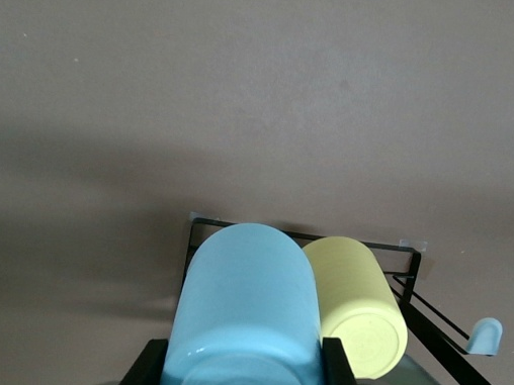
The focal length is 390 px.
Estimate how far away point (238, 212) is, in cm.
36.8
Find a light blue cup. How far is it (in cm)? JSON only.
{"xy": [243, 375], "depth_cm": 12.7}
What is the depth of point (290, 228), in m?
0.381
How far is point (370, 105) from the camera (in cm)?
36.7
